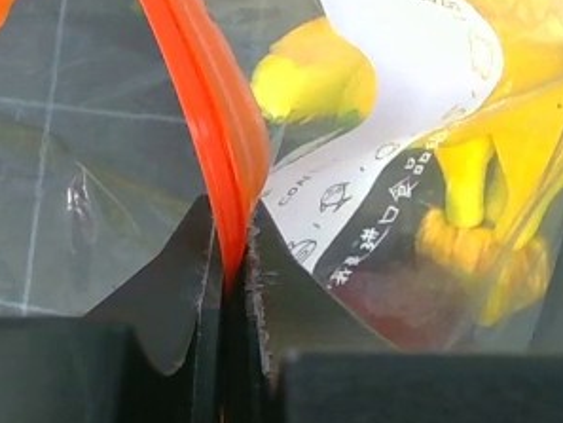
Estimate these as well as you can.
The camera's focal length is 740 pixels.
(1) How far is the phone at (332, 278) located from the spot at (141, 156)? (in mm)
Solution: Phone not visible.
(2) Find the bag and give the pixel.
Solution: (107, 148)
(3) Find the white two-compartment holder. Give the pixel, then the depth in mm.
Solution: Not visible.
